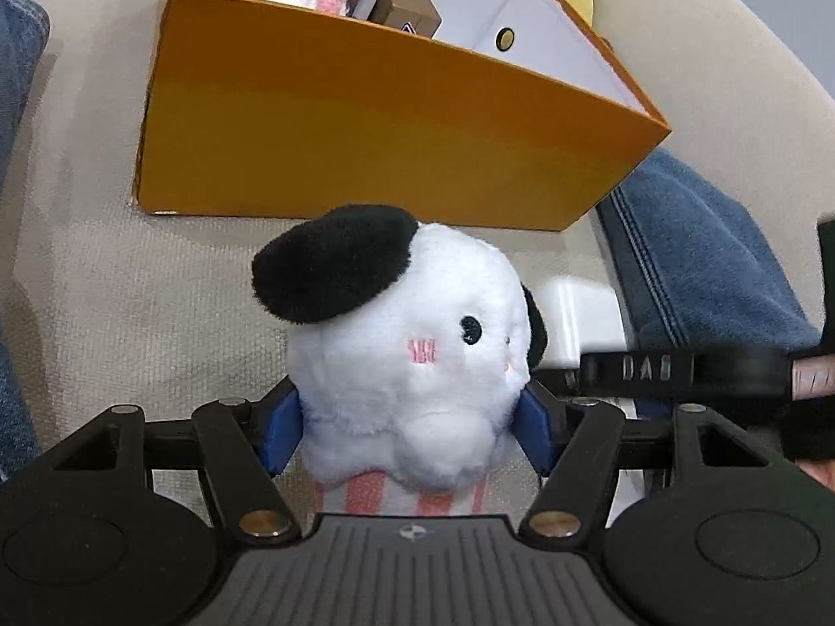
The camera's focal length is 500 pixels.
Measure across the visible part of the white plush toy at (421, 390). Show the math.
Physical span ≈ 7.2 cm
Opposite edges: (367, 204), (451, 492)
Span in the image = √((451 − 367)² + (492 − 204)²) = 300 px
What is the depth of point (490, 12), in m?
0.400
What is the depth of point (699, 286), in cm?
31.1
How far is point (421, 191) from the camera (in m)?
0.258
